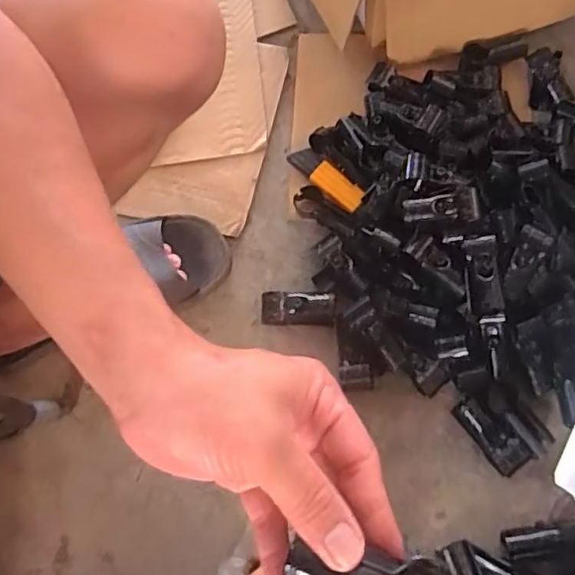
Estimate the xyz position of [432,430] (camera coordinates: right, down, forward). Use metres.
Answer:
(0.157, 0.145, 0.652)

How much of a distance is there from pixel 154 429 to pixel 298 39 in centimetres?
60.7

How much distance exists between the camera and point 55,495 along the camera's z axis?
68.6cm

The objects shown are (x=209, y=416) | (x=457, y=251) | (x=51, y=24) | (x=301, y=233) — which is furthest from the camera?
(x=301, y=233)

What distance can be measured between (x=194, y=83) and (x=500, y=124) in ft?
1.42

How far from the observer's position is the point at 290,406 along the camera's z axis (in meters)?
0.30

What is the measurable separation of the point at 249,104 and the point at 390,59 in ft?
0.62

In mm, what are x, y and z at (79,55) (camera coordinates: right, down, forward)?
(-117, -134, 333)

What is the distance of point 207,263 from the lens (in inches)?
27.04

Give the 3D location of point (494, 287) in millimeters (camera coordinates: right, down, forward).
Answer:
(208, -3, 586)

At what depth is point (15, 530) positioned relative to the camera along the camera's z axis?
2.225 ft

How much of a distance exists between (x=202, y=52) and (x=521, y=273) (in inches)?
15.64

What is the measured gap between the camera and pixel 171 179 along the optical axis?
0.73 m

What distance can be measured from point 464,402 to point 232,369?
1.344ft

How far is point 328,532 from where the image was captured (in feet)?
0.96

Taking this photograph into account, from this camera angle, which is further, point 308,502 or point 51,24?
point 51,24

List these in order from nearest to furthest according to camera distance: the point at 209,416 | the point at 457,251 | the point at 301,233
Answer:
the point at 209,416
the point at 457,251
the point at 301,233

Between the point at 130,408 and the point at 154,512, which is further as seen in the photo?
the point at 154,512

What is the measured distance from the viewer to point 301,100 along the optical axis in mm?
737

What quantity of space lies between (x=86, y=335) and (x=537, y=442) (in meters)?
0.49

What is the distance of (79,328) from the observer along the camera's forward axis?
11.97 inches

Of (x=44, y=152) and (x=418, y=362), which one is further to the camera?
(x=418, y=362)

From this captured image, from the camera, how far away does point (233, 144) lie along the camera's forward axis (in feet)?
2.37
